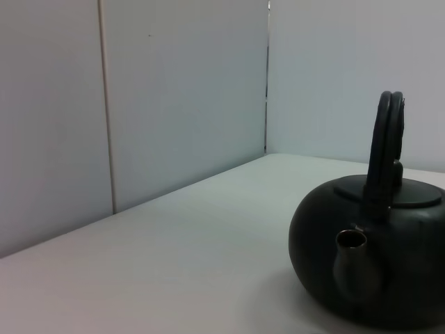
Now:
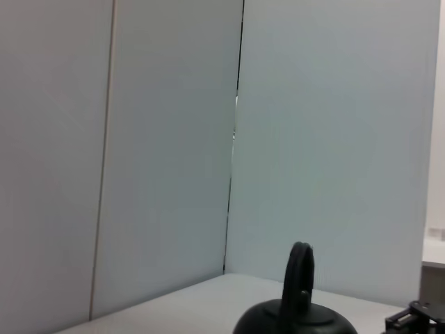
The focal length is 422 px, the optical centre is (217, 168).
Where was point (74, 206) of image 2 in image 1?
[69, 76]
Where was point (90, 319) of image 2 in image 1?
[114, 213]
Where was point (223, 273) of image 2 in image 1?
[265, 153]
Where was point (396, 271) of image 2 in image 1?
out of view
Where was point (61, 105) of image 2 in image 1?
out of view
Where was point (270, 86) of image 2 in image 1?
out of view
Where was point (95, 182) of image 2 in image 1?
[93, 43]
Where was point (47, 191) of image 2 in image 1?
[27, 54]
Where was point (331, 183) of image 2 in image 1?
[399, 31]
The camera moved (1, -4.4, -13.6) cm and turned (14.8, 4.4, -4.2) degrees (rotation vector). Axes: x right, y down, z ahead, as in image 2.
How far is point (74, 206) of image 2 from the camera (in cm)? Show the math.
Match in image 1: (69, 76)
Lens distortion: small
Corrected for the turn = (69, 76) rotated by (-14.8, -4.4, 4.2) degrees = (39, 174)
Parallax in x = 39 − 74 = -35 px
Pixels from centre = 39 − 217 = -178 px
Depth = (focal length × move right − pixels from centre × move ahead) / parallax = (422 × 1 − (-178) × (-13.6)) / (-35) = (422 − 2420.8) / (-35) = -1998.8 / (-35) = 57.1 cm
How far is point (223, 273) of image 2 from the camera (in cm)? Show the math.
Match in image 1: (265, 153)
Lens distortion: small
Corrected for the turn = (265, 153) rotated by (-14.8, -4.4, 4.2) degrees = (230, 266)
Parallax in x = 230 − 223 = 7 px, too small to triangulate
Depth ≈ 97.5 cm
